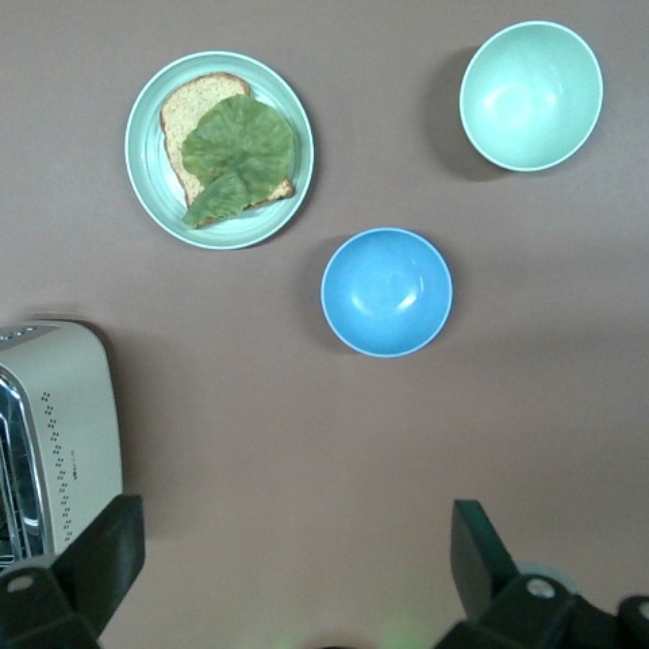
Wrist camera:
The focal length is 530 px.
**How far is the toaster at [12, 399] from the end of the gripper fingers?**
About 0.393 meters.

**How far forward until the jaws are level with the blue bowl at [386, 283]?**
About 0.433 meters.

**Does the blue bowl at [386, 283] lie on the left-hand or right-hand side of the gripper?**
Right.

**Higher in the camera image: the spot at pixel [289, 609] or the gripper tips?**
The gripper tips.

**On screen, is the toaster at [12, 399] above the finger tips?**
Yes.

